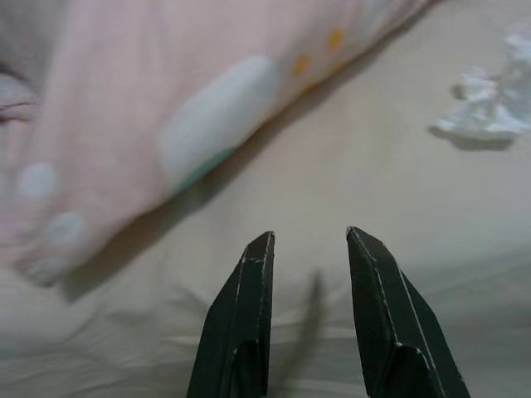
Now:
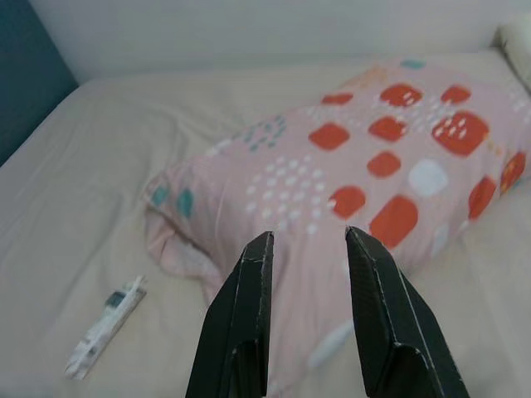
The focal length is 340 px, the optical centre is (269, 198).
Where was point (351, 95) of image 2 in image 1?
out of view
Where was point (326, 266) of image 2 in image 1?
out of view
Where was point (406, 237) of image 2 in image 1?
out of view
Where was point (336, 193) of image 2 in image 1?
out of view
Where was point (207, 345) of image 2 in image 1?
on the gripper
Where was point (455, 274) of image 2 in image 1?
[465, 28]
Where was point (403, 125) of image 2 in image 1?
out of view
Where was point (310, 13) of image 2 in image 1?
out of view
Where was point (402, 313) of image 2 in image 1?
on the gripper
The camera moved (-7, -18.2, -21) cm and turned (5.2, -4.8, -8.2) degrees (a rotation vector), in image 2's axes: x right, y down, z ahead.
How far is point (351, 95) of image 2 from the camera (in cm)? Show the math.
Same point in image 1: out of view, so can't triangulate
Depth ≈ 56.6 cm
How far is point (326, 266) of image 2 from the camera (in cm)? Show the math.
Same point in image 1: out of view, so can't triangulate
Depth ≈ 37.1 cm
